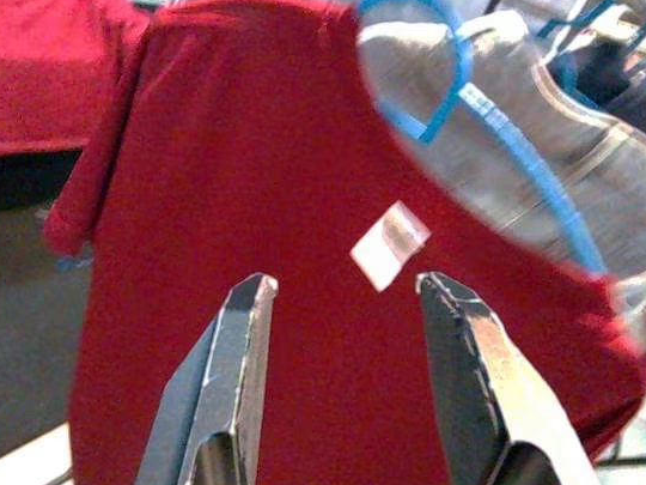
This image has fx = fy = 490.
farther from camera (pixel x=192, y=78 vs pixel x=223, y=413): pixel x=192, y=78
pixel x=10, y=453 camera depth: 0.830 m
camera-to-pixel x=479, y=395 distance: 0.076 m
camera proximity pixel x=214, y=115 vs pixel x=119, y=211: pixel x=214, y=115
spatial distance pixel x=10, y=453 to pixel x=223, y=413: 0.981 m
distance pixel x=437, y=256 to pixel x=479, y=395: 0.178 m
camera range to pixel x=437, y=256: 0.249 m
